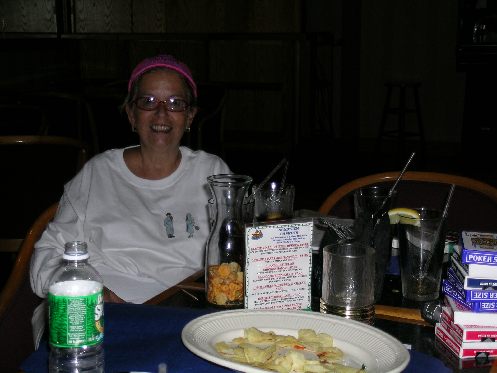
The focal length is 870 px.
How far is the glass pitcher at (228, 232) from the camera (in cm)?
153.4
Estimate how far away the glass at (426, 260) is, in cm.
155.1
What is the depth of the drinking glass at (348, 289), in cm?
142.9
